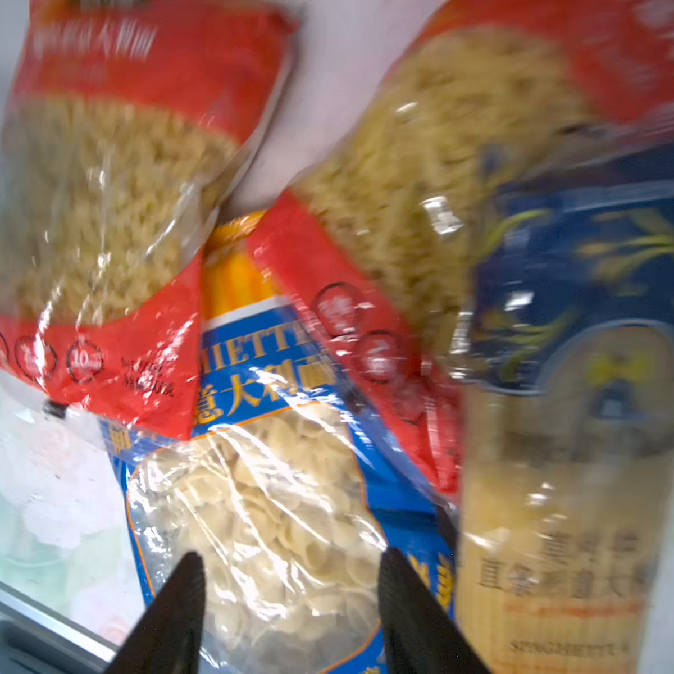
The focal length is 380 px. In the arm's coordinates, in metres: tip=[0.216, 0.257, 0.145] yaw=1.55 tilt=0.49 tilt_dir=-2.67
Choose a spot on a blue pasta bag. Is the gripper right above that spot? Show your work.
Blue pasta bag: pixel (283, 495)
Spot straight below the gripper: (325, 460)
Offset right in the picture ~ -0.021 m
Offset up in the picture ~ -0.017 m
Picture right, in the arm's axes = (cos(yaw), sin(yaw)) = (cos(1.55), sin(1.55)) = (0.021, 1.000)
Picture up, in the arm's axes = (-sin(yaw), cos(yaw)) = (-1.000, 0.021)
Move = offset right * picture right + offset up * picture up = -0.021 * (0.021, 1.000) + (-0.017) * (-1.000, 0.021) = (0.017, -0.021) m
Goal = tip + move = (0.216, 0.257) + (0.017, -0.021) = (0.233, 0.236) m
Distance to move = sqrt(0.017**2 + (-0.021)**2) = 0.027 m
Lined up (within 0.02 m)? 0.027 >= 0.02, so no
